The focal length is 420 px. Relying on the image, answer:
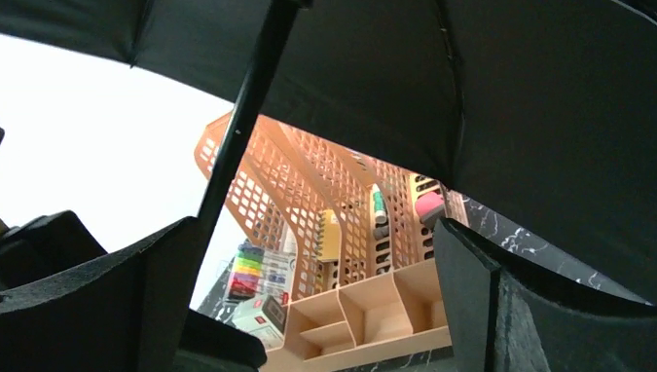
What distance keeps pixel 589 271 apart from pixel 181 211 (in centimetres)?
73.5

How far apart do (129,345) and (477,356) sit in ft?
0.27

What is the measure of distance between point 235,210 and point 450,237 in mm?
592

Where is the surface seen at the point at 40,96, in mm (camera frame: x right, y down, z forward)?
(-487, -151, 714)

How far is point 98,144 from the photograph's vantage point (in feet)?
2.56

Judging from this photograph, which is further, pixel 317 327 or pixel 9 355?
pixel 317 327

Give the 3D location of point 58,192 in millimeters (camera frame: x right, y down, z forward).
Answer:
(-470, 11, 742)

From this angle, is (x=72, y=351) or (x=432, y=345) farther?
(x=432, y=345)

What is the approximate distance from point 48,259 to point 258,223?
54.0cm

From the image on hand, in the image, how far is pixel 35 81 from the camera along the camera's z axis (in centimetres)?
70.9

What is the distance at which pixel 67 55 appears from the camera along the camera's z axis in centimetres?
73.7

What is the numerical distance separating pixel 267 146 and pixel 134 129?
0.985 feet

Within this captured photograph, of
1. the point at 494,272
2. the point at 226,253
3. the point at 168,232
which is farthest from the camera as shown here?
the point at 226,253

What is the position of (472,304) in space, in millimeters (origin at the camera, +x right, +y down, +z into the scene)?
(37, 30, 108)

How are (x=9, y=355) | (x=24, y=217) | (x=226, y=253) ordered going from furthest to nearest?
(x=226, y=253)
(x=24, y=217)
(x=9, y=355)

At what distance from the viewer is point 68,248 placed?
7.55 inches

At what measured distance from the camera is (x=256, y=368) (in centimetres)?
19.9

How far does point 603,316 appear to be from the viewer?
0.06 metres

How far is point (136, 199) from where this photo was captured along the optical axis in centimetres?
83.0

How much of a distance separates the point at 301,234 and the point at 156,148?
37.1 centimetres

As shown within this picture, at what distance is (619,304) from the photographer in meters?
0.07

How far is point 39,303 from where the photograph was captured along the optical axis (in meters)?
0.07
